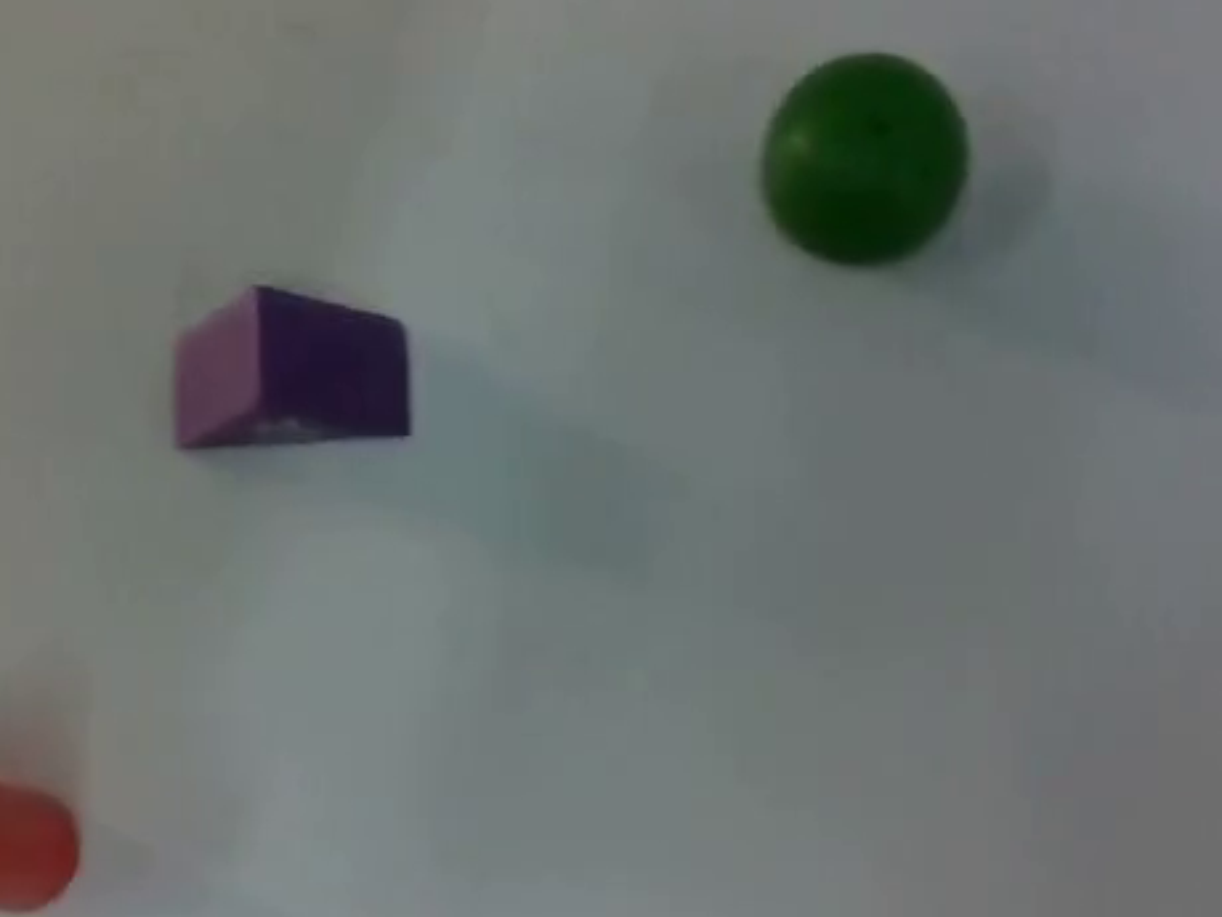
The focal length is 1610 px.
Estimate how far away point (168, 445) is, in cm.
39.8
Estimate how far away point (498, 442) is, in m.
0.384
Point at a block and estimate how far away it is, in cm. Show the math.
Position in the image: (293, 368)
Edge pixels: (172, 371), (408, 357)
Apparent span = sqrt((408 - 172)**2 + (371 - 357)**2) = 236 px
Real span ~ 5.8 cm
Distance = focal length * real span / apparent span = 1610 * 5.8 / 236 = 39.6 cm
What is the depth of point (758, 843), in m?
0.356
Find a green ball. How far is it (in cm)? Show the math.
Position in the image: (867, 160)
Edge pixels: (864, 54), (864, 267)
Apparent span = 267 - 54 = 213 px
Real span ~ 4.4 cm
Distance = focal length * real span / apparent span = 1610 * 4.4 / 213 = 33.3 cm
